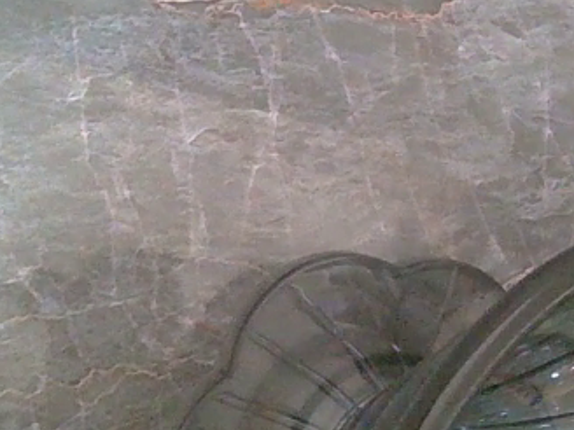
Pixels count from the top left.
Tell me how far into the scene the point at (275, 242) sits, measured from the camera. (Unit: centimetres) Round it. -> About 17 centimetres.
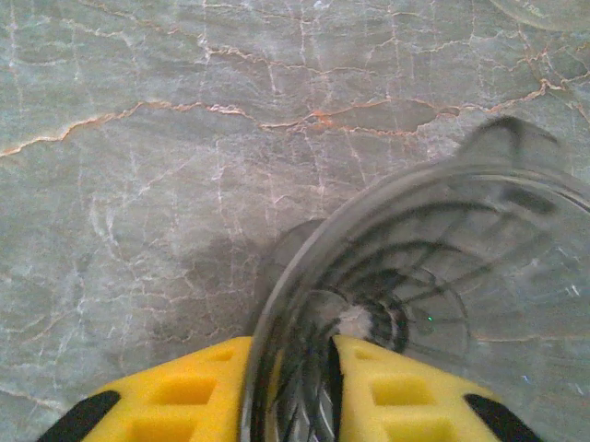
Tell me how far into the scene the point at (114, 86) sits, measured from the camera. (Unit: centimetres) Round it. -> About 15 centimetres.
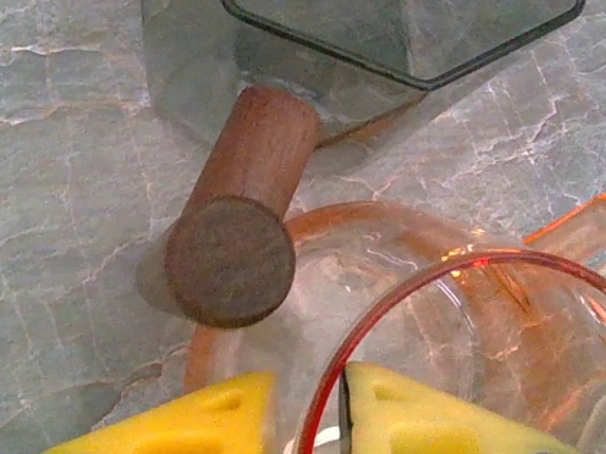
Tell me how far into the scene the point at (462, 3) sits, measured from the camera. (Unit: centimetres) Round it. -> About 19 centimetres.
